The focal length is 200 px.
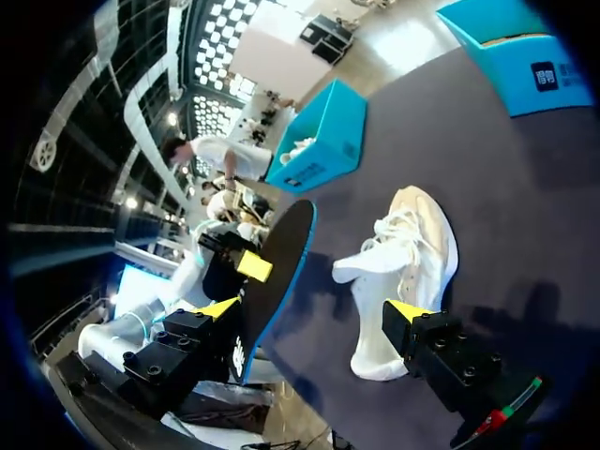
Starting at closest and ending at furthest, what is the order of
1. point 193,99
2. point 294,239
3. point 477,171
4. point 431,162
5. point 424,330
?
point 424,330 → point 294,239 → point 477,171 → point 431,162 → point 193,99

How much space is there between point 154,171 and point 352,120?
320.79 inches

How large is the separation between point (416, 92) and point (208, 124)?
315.10 inches

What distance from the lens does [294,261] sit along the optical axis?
0.184 m

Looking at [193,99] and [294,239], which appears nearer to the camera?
[294,239]

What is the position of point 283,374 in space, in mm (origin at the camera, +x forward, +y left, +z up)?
(485, 91, -443)

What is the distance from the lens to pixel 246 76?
4.365 metres

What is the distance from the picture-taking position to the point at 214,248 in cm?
25.0

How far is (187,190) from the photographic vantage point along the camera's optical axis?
21.374ft

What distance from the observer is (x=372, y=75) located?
6.774ft

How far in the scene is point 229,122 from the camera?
6.012m

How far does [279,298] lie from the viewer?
0.564 ft

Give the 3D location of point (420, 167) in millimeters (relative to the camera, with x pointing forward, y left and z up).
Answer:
(329, -208, 123)

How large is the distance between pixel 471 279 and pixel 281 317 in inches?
22.04

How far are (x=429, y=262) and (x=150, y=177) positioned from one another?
8412 millimetres

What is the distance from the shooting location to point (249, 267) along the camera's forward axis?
0.695 feet

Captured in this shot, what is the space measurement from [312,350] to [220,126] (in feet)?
25.958

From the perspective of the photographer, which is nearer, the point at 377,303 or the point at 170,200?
the point at 377,303

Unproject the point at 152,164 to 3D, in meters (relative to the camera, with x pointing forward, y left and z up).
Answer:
(5.142, 5.891, 2.415)

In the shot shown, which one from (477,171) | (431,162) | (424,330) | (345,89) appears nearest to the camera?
(424,330)

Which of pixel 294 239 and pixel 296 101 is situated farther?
pixel 296 101

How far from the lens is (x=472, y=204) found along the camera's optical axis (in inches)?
8.84

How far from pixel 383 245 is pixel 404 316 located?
145 millimetres
